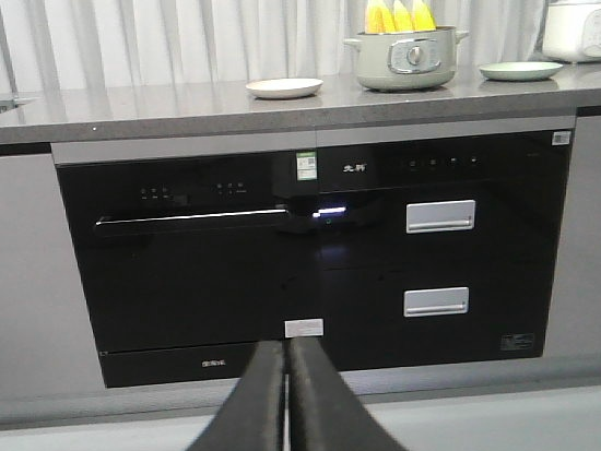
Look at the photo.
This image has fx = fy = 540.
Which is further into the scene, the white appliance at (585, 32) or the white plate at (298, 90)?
the white appliance
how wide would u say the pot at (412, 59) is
0.4 ft
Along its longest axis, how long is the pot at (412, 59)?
0.8 ft
